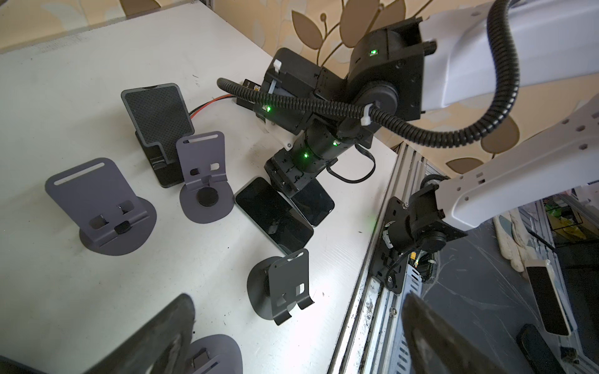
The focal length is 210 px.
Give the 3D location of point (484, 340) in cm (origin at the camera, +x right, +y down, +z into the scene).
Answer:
(36.8, 28.8, 41.4)

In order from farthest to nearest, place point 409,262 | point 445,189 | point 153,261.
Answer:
point 409,262
point 445,189
point 153,261

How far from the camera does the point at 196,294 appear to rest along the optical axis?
0.953ft

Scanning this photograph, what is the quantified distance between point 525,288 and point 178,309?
30.70 inches

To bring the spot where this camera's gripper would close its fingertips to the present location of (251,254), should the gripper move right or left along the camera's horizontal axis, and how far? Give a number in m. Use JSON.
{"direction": "left", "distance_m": 0.077}

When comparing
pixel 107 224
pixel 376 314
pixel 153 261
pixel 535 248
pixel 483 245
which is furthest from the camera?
pixel 535 248

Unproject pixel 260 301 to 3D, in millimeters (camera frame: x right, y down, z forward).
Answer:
(-57, 162, 313)

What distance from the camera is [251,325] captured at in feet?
0.973

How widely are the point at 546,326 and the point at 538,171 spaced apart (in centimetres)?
52.1

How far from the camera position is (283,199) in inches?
15.72

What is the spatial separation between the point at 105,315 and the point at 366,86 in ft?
1.232

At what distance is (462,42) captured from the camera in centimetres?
15.1

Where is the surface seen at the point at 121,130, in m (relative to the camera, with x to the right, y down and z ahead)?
(-0.301, -0.089, 0.354)

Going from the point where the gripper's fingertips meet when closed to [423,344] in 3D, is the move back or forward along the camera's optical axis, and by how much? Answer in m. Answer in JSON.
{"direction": "back", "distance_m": 0.017}

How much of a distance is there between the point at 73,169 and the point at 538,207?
1.128 meters

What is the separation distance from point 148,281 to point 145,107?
0.215 metres

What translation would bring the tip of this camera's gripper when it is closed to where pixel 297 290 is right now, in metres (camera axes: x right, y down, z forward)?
(-0.002, 0.082, 0.185)

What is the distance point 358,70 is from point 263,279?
0.292m

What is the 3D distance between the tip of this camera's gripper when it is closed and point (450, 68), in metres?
0.187

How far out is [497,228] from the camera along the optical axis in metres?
0.574

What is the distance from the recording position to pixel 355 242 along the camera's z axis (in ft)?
1.367

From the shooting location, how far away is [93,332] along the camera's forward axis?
9.49 inches

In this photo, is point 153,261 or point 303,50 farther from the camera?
point 303,50

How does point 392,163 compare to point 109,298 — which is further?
point 392,163

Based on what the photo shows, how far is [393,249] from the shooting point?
423mm

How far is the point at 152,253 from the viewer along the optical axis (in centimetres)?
29.4
